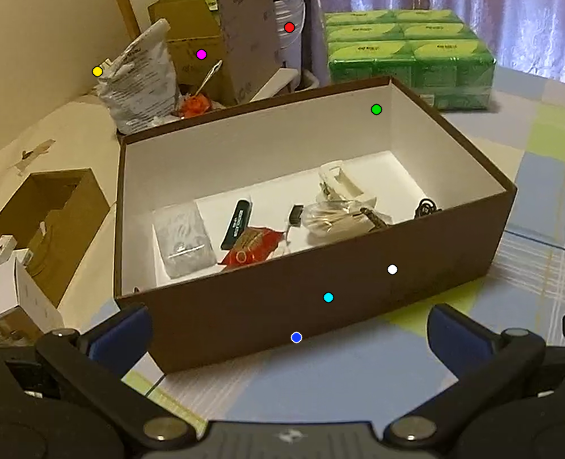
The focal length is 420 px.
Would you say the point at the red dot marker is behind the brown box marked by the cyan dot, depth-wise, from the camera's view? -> Yes.
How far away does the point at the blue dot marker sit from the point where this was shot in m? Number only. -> 0.376
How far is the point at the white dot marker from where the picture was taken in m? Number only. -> 0.346
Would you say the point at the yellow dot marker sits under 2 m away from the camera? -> Yes.
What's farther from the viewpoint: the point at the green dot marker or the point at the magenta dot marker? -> point at the magenta dot marker
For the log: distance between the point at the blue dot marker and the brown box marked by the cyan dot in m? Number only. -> 0.057
